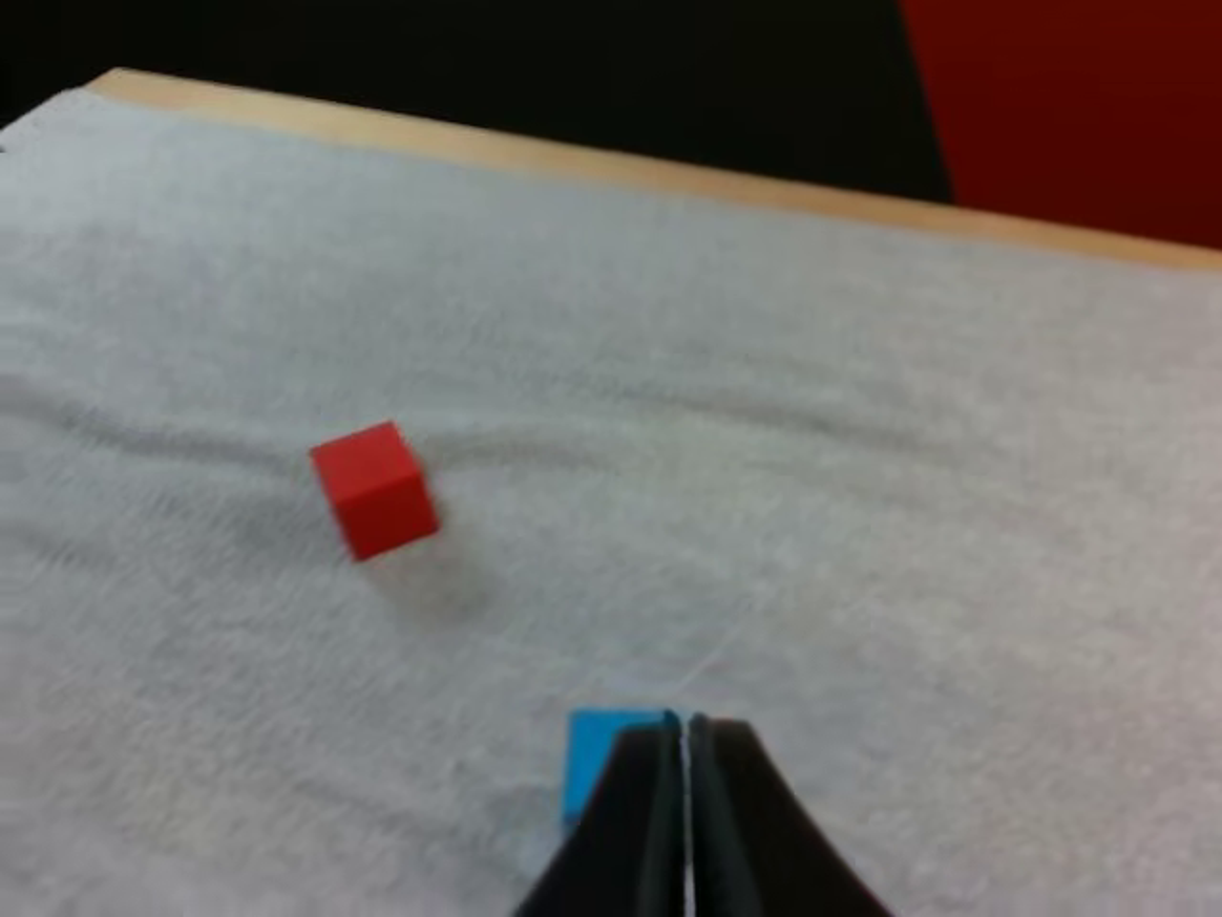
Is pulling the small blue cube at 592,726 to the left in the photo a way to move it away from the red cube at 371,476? no
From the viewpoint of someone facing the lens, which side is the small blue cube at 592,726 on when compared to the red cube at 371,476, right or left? left
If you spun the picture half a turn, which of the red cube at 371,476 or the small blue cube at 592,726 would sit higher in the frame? the small blue cube
